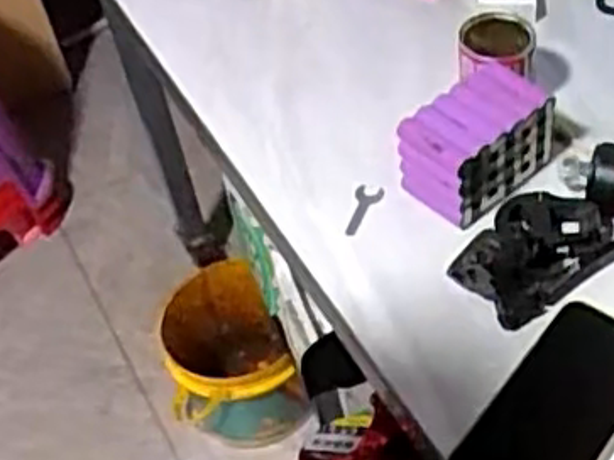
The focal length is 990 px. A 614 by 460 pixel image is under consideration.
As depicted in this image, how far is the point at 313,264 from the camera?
761 millimetres

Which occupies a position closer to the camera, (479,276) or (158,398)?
(479,276)

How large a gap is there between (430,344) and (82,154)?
1.43 meters

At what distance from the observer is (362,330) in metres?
0.71

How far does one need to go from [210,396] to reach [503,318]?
0.80 meters

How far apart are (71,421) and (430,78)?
0.94 metres

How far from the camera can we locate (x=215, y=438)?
1521 millimetres

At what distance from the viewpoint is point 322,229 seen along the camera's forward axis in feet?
2.57

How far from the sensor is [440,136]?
0.70 m

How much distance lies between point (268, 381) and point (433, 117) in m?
0.73

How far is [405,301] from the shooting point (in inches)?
28.16

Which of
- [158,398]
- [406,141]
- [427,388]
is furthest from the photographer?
[158,398]

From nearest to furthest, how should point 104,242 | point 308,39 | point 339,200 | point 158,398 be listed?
1. point 339,200
2. point 308,39
3. point 158,398
4. point 104,242

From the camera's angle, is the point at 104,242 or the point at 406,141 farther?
the point at 104,242

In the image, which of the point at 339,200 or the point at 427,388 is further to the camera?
the point at 339,200

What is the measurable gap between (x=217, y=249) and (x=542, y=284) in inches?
40.20

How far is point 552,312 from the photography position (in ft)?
2.23

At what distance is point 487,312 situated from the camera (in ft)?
2.23

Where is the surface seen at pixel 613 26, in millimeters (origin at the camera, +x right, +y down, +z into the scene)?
(283, -190, 880)

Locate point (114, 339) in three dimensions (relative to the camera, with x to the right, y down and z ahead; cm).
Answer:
(-29.4, 16.8, 168.0)

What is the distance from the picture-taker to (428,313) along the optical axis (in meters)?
0.70

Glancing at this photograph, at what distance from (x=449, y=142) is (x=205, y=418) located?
878 mm

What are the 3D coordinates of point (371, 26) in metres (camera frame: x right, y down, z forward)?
(0.064, -0.207, 1.000)
